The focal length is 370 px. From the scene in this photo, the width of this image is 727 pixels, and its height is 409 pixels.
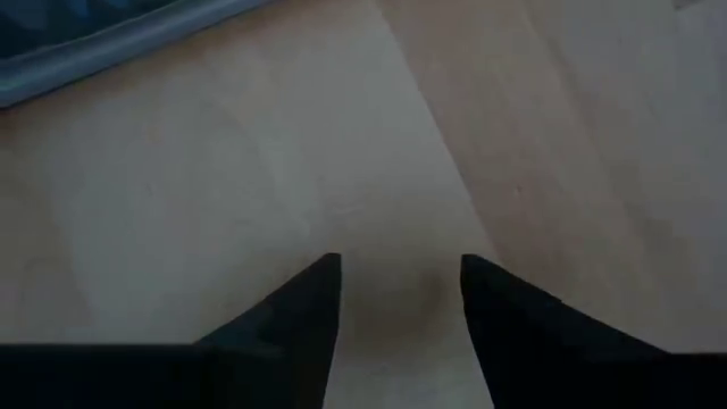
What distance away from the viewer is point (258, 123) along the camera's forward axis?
121 millimetres

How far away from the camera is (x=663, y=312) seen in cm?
11.2

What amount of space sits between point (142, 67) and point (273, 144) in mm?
53

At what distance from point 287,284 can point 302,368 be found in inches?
0.85

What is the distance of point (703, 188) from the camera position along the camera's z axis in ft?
0.370

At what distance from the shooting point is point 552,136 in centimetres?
11.6

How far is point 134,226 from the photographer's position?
121 mm

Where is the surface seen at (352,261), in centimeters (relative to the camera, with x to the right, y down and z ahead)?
(-0.3, 1.8, 11.7)

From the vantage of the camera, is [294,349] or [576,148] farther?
[576,148]

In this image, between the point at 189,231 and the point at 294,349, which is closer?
the point at 294,349

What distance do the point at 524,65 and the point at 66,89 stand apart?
0.152 metres

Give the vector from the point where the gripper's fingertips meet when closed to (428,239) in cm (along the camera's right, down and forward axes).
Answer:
(1.0, -0.8, 0.7)

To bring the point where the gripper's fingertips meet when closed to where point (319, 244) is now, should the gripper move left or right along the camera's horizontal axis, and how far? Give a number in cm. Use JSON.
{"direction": "left", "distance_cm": 2.4}

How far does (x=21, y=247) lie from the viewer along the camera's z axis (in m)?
0.123

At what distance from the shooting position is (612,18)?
0.383 feet

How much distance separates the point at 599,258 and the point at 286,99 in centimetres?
11.1

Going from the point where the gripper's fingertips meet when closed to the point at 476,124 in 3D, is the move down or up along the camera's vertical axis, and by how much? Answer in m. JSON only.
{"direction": "up", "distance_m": 0.044}

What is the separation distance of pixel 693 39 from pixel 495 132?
6.8cm

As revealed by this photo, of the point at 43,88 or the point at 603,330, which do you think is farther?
the point at 43,88

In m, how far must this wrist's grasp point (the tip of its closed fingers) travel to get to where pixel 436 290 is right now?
0.016

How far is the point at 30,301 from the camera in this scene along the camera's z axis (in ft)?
0.399

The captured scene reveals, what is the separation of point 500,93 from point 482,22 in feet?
0.080

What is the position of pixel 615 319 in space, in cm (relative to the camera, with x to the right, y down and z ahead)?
(7.7, 3.5, 11.2)

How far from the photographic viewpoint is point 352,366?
0.379ft

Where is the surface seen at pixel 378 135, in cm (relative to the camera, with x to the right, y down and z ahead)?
(0.5, -2.2, 11.9)
